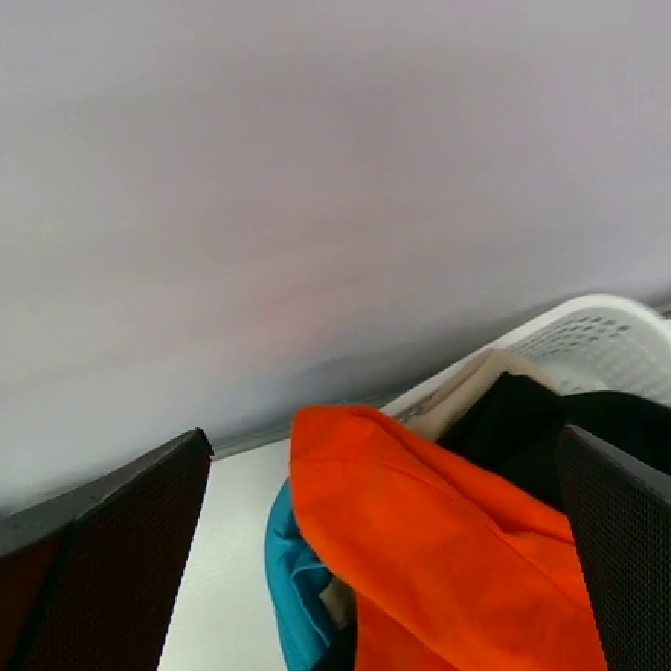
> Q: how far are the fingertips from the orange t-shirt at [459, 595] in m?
0.155 m
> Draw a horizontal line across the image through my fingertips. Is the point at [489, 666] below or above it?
below
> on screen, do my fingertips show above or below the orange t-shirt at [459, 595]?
above
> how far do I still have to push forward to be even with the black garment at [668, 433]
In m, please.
0.135 m
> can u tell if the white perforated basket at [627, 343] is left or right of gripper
right
